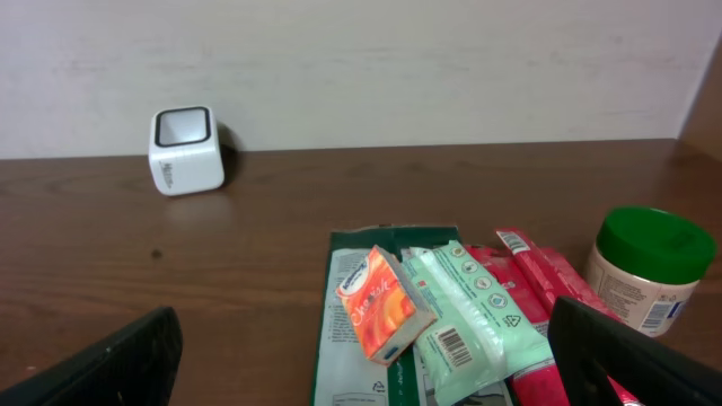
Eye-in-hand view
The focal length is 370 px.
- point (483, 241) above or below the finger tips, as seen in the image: above
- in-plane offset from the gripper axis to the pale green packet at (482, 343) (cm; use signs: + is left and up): (-8, -11)
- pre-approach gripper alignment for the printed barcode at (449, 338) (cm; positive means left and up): (-6, -11)
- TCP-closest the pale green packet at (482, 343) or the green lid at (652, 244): pale green packet
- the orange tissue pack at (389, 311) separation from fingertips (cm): 16
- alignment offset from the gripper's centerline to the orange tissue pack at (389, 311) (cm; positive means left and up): (-2, -10)
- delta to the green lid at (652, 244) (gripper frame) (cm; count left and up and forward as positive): (-21, -6, 15)
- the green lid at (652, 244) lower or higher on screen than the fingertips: higher
